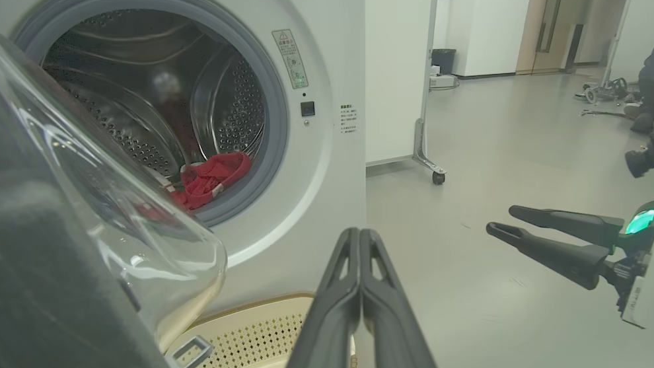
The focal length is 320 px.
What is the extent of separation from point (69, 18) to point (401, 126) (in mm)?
1093

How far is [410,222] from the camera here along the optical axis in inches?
45.25

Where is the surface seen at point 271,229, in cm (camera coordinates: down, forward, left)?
(7.8, 55.5, 9.4)

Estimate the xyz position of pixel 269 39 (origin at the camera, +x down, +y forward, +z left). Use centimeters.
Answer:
(-19.1, 44.3, 7.4)

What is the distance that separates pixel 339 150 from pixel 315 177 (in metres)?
0.059

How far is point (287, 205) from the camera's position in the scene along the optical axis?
0.551 metres

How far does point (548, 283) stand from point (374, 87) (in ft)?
2.854

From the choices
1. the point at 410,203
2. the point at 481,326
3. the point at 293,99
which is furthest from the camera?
the point at 410,203

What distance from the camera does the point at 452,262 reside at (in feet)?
3.161

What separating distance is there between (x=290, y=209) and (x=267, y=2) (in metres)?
0.303

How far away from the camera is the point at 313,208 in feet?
1.843

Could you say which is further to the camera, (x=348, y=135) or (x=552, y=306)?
(x=552, y=306)

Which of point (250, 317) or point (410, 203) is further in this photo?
point (410, 203)

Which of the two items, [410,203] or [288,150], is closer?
[288,150]

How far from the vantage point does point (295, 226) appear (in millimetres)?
565

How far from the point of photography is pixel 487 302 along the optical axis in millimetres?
817

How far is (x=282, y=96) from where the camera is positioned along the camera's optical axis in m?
0.477

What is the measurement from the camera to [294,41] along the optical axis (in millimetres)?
451

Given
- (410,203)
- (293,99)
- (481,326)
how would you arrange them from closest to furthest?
(293,99), (481,326), (410,203)

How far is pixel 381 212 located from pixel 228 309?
736 millimetres

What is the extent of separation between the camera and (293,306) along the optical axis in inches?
22.78

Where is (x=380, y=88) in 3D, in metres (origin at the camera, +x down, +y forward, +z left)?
(-0.351, 1.190, -0.197)

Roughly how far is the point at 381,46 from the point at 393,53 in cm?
5.3
